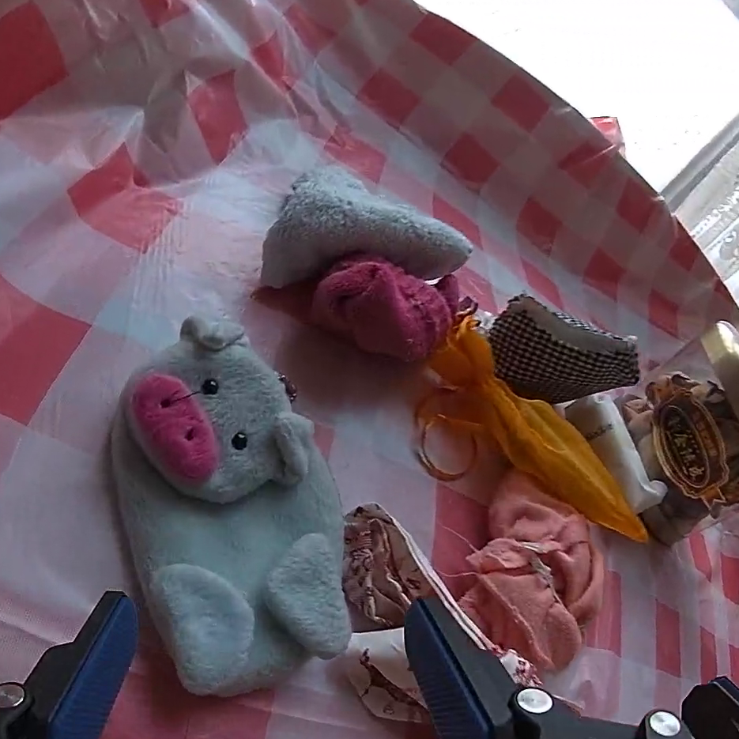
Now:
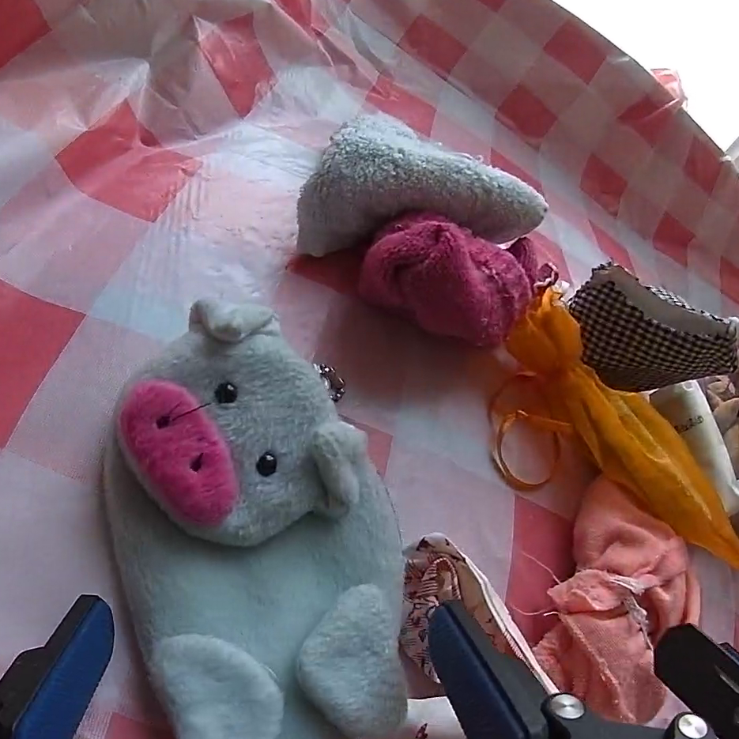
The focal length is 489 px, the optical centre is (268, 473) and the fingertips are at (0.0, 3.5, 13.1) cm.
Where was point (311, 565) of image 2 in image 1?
[271, 522]
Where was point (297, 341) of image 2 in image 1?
[260, 354]
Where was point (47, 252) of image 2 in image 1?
[58, 271]
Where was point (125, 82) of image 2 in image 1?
[124, 128]
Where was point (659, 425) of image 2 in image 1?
[563, 426]
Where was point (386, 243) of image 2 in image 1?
[332, 279]
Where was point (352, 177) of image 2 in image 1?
[309, 224]
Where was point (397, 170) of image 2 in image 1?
[346, 219]
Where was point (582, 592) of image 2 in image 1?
[495, 555]
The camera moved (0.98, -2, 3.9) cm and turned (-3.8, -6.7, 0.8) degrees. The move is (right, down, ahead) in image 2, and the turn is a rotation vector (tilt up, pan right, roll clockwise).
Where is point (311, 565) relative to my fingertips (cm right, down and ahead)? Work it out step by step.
Match in image 1: (271, 522)
Lens distortion: small
With the camera's turn undone = (271, 522) rotated by (3.8, 6.7, -0.8) degrees = (329, 489)
Disparity in y = 489 - 565 = -76 px
Pixels from centre = 489 - 473 = 16 px
Depth = (focal length · move down - pixels from centre · move ahead) / disparity = (489 · (-2) - 16 · 3.9) / (-76) = (-978 - 62.4) / (-76) = -1040.4 / (-76) = 13.7 cm
Right of the camera = (x - centre x) · depth / focal length = (311 - 268) · 13.7 / 489 = 1.2 cm
Down from the camera = (y - centre y) · depth / focal length = (565 - 473) · 13.7 / 489 = 2.6 cm
Offset = (right, down, depth) - fingertips = (1.2, 2.6, 13.7) - (0.0, 3.5, 13.1) = (1.2, -0.9, 0.6) cm
Is that point where the fingertips would close? maybe
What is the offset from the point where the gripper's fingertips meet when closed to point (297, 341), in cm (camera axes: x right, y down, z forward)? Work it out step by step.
Match in image 1: (260, 354)
Lens distortion: small
With the camera's turn undone = (260, 354) rotated by (3.8, 6.7, -0.8) degrees = (316, 318)
Disparity in y = 318 - 341 = -23 px
Pixels from centre = 318 - 473 = -155 px
Depth = (focal length · move down - pixels from centre · move ahead) / disparity = (489 · (-2) - (-155) · 3.9) / (-23) = (-978 - (-604.5)) / (-23) = -373.5 / (-23) = 16.2 cm
Right of the camera = (x - centre x) · depth / focal length = (297 - 268) · 16.2 / 489 = 1.0 cm
Down from the camera = (y - centre y) · depth / focal length = (341 - 473) · 16.2 / 489 = -4.4 cm
Offset = (right, down, depth) - fingertips = (1.0, -4.4, 16.2) - (0.0, 3.5, 13.1) = (1.0, -7.9, 3.1) cm
Is that point where the fingertips would close? no
